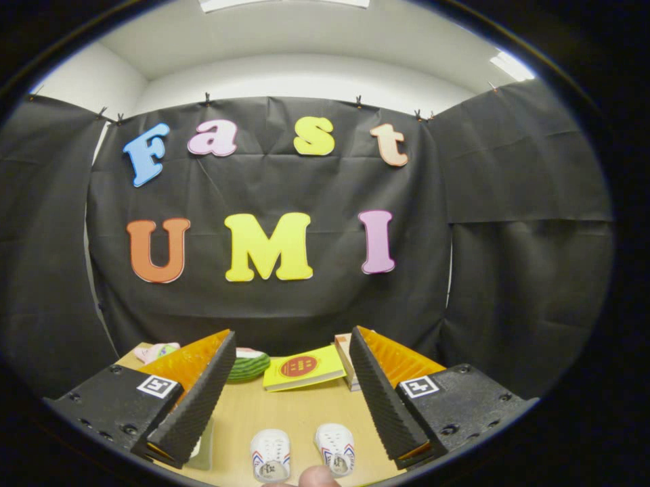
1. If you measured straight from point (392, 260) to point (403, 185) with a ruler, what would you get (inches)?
17in.
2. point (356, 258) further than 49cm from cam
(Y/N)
Y.
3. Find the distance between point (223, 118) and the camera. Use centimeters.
81cm.
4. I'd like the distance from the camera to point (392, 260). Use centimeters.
101cm.
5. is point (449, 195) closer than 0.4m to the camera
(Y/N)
N.
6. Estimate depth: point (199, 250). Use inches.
31in.
